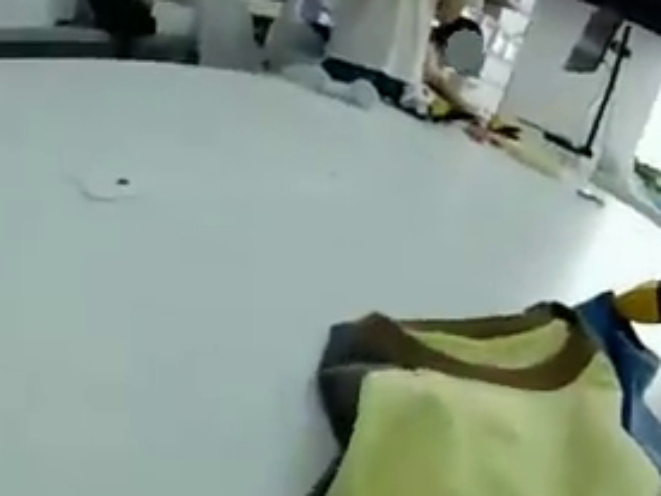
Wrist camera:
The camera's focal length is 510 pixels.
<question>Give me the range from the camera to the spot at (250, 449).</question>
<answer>0.168 m.</answer>
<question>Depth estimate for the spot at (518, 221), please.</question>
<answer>0.646 m.</answer>
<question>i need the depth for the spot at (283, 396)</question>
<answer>0.200 m.</answer>
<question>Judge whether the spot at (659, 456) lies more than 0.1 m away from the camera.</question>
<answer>Yes.</answer>
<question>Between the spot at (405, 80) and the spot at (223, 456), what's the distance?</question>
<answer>1.575 m.</answer>
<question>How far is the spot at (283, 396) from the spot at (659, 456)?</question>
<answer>0.230 m.</answer>
